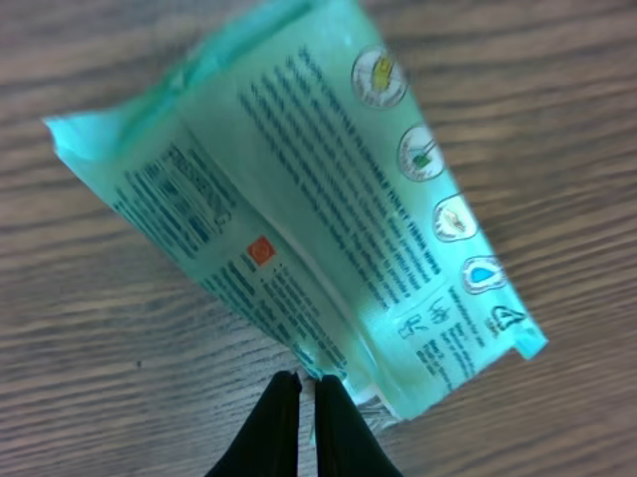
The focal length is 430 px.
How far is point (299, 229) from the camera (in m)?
0.108
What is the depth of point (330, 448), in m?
0.063
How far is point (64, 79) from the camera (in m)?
0.108
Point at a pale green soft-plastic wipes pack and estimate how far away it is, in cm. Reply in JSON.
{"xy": [266, 164], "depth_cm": 10.2}
